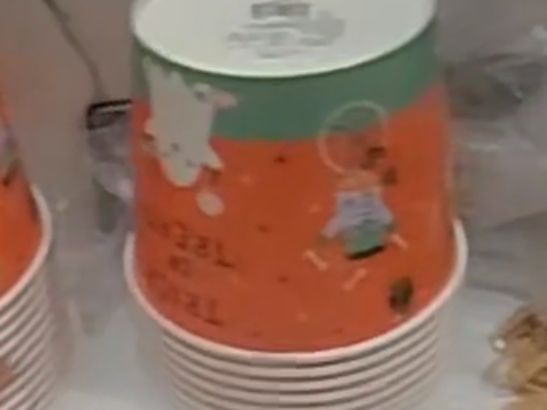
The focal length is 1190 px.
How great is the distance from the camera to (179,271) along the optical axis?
52.8 centimetres

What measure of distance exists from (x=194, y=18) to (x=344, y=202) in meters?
0.108

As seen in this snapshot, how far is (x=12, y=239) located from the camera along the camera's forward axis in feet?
1.730

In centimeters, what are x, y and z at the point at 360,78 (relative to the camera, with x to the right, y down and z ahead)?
(3.5, -5.1, 48.3)

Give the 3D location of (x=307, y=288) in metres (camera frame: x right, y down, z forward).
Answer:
(0.014, 0.035, 0.506)

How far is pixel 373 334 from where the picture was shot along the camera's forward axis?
1.732 feet

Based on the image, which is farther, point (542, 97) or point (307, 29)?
point (542, 97)

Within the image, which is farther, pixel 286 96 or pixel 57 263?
pixel 57 263

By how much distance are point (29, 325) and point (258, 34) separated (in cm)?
18.0

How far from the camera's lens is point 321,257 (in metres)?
0.501

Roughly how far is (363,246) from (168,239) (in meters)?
0.086

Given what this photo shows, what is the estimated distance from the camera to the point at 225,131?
1.567 ft

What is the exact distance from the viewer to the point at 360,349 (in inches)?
20.88

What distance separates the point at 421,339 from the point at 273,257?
94 millimetres

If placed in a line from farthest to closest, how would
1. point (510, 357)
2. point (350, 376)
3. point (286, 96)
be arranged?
point (510, 357) > point (350, 376) > point (286, 96)

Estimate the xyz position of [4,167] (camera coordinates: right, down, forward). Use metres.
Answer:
(-0.119, -0.017, 0.517)

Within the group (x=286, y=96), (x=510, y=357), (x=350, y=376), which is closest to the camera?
(x=286, y=96)

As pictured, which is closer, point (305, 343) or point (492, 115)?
point (305, 343)

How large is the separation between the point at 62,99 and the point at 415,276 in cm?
21.8

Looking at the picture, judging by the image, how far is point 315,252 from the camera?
0.500 meters

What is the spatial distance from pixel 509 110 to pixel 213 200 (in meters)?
0.192

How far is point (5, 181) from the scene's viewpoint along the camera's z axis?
520 mm

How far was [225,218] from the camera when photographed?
49.6cm
